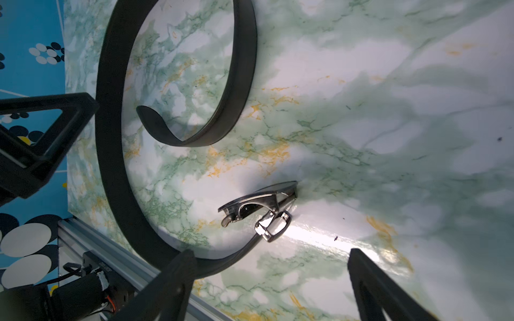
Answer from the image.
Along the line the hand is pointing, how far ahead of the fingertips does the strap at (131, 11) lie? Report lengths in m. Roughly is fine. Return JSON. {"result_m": 0.25}
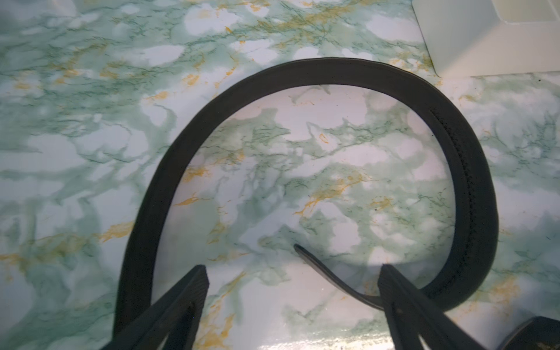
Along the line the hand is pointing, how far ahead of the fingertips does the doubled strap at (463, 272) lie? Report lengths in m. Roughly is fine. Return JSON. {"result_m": 0.04}
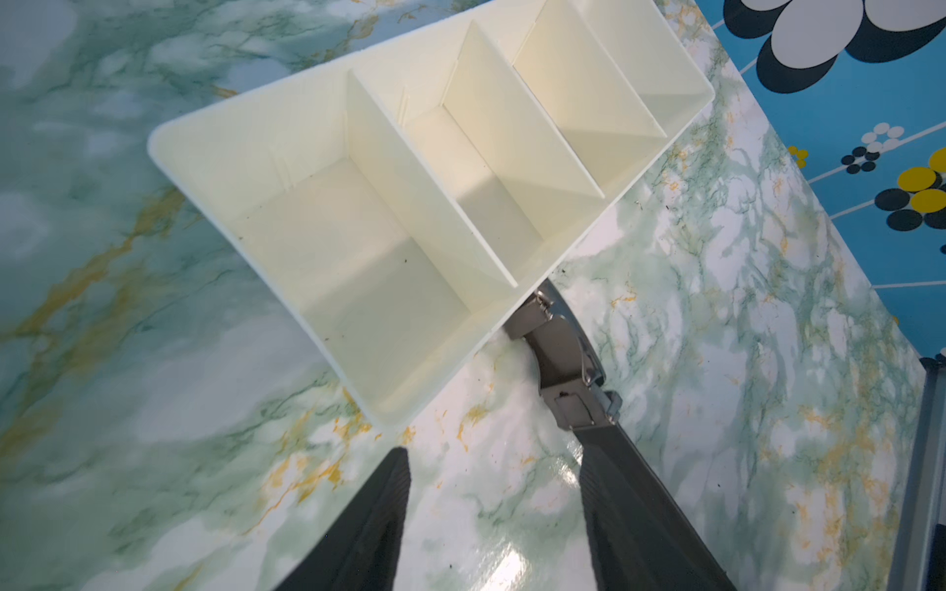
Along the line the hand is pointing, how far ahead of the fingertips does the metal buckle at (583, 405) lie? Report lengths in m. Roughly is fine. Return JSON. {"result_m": 0.07}
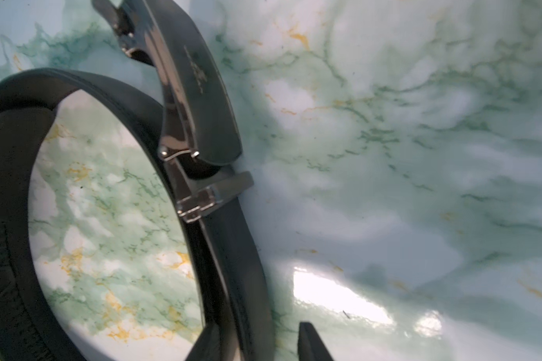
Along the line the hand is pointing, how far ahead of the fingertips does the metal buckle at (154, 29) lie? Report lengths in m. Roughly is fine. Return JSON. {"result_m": 0.04}
